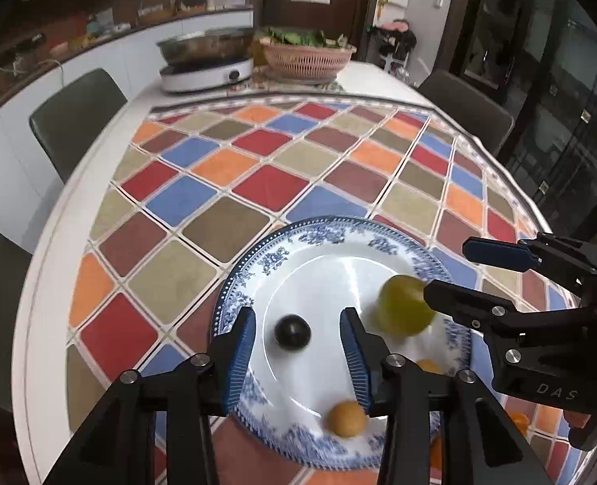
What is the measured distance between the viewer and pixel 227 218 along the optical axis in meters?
0.247

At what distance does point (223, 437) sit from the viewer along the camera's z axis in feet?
0.423

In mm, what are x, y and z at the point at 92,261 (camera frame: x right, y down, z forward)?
(-223, 18, 200)

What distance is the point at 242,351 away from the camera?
0.090 m

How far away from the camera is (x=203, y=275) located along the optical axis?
0.206 metres

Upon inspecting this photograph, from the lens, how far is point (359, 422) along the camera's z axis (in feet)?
0.404

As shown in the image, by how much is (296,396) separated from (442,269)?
6.79 inches

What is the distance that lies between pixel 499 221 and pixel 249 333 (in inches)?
15.23

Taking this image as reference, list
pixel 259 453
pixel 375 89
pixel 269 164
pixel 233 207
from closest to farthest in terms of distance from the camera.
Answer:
1. pixel 259 453
2. pixel 233 207
3. pixel 269 164
4. pixel 375 89

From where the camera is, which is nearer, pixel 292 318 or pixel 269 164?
pixel 292 318

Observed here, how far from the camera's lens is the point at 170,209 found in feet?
0.821

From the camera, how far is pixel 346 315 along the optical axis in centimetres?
10.5

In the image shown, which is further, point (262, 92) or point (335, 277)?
point (262, 92)

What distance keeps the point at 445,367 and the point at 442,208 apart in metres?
0.206

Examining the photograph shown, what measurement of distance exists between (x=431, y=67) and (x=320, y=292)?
1944mm

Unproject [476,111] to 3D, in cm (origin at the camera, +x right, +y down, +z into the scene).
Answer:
(50.0, -37.5, 49.9)

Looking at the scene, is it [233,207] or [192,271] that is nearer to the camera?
[192,271]

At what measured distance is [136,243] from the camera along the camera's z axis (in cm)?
22.0

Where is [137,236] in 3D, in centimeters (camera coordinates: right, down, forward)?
(-17.2, -0.8, 22.5)

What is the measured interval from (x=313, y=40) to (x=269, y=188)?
1.905 feet

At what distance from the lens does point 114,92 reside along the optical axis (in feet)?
1.684

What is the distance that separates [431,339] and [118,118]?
697 millimetres

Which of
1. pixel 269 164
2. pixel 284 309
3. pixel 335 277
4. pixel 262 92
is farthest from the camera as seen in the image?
pixel 262 92
